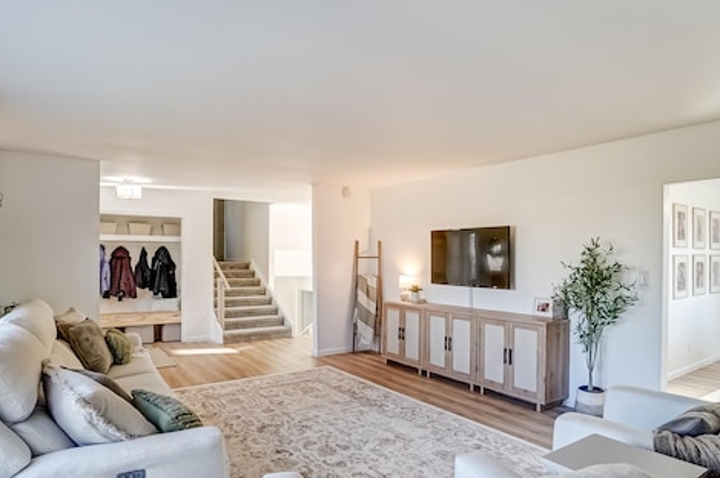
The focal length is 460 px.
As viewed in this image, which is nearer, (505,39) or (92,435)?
(92,435)

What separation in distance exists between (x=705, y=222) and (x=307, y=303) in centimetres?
674

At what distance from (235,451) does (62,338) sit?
1645mm

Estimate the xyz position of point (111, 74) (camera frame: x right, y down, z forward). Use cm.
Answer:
(-139, -91, 257)

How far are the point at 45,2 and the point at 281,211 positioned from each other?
7.50 m

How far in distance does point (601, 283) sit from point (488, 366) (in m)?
1.32

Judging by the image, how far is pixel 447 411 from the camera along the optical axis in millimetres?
4011

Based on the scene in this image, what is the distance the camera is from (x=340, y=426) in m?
3.59

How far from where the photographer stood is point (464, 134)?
378 cm

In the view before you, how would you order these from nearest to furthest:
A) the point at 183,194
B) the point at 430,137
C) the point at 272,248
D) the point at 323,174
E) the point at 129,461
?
the point at 129,461 < the point at 430,137 < the point at 323,174 < the point at 183,194 < the point at 272,248

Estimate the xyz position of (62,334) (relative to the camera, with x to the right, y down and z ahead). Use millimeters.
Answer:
(-2335, 749, 3476)

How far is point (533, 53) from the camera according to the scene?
2.30m

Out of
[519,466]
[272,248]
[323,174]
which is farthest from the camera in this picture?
[272,248]

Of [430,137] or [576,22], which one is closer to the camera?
[576,22]

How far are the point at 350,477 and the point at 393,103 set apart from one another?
2.39 meters

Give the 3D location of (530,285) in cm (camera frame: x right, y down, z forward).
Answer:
(174, 48, 469)

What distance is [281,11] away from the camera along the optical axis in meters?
1.93

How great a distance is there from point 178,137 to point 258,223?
572cm

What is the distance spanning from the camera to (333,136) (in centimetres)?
384

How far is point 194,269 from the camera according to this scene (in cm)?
741

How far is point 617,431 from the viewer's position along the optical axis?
78.5 inches

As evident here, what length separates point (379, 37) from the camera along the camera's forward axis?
7.04 ft

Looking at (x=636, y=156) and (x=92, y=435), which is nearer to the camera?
(x=92, y=435)
